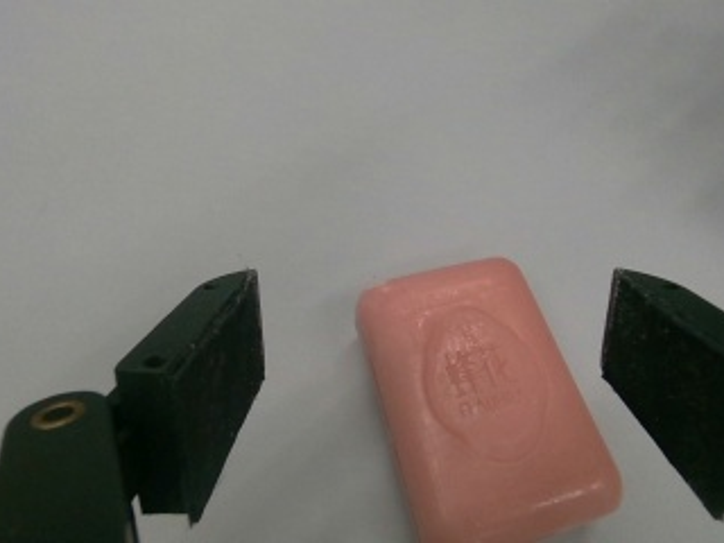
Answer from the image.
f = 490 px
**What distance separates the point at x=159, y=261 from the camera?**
approximately 182 millimetres

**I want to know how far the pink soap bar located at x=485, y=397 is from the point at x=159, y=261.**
approximately 124 millimetres

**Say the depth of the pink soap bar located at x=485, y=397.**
approximately 128 millimetres

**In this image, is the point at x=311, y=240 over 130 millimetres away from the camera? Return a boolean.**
true

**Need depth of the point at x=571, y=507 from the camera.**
approximately 118 millimetres

